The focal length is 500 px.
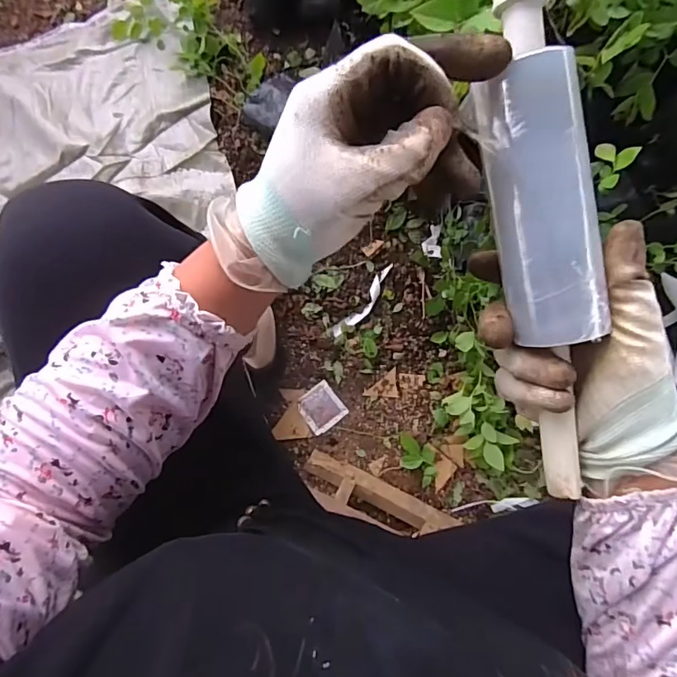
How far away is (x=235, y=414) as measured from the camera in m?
0.442

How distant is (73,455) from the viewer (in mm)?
273

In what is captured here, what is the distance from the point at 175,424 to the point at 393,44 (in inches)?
9.28

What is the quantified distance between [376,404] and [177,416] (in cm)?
55.3

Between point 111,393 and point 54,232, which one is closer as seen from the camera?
point 111,393

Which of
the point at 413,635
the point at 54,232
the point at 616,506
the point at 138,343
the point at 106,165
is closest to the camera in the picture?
the point at 413,635

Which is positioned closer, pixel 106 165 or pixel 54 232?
pixel 54 232

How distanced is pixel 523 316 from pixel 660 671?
220 millimetres

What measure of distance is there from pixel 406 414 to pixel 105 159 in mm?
635

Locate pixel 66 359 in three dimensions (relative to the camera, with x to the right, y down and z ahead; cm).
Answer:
(-15.3, 1.2, 27.9)

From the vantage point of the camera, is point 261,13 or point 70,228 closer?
point 70,228

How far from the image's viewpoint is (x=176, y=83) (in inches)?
33.24

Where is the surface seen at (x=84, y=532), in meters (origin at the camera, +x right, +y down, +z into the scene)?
(-0.149, 0.114, 0.292)

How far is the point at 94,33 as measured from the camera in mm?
866

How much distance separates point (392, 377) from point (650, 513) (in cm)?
54.8

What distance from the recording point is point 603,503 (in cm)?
30.2

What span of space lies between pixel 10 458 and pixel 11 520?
0.033 metres

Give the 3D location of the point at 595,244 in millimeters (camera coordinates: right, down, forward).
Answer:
(141, -51, 273)

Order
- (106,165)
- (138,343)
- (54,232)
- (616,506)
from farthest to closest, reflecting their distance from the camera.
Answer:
1. (106,165)
2. (54,232)
3. (616,506)
4. (138,343)

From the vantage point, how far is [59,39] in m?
0.877

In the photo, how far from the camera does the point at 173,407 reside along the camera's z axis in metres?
0.287

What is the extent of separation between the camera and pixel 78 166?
793 millimetres

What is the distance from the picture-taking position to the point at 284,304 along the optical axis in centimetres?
83.4
